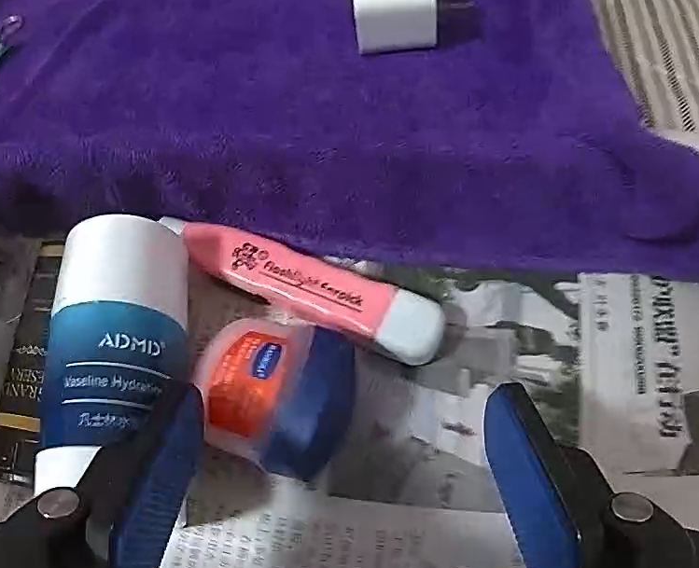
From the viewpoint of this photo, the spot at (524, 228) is 140mm away.
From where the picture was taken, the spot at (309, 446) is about 121mm away.
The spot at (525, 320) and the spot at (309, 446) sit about 66mm from each other.
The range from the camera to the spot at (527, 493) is 90mm.
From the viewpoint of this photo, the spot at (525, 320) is 147mm away.
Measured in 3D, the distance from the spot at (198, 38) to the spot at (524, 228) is 158mm.
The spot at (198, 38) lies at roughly 216mm from the camera.
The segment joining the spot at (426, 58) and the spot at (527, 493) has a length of 156mm.
